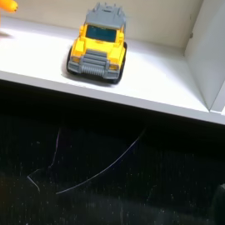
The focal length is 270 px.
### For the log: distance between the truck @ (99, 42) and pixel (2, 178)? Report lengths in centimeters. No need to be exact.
Close to 18 centimeters.

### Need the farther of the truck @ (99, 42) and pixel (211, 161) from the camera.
The farther one is pixel (211, 161).

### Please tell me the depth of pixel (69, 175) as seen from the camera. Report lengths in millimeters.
It's roughly 310 millimeters from the lens.

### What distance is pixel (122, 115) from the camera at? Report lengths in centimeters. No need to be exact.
The camera is 44 centimeters from pixel (122, 115).

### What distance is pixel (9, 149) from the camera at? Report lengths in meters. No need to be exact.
Approximately 0.32 meters.

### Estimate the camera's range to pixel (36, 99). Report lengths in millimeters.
Pixel (36, 99) sits about 429 millimeters away.

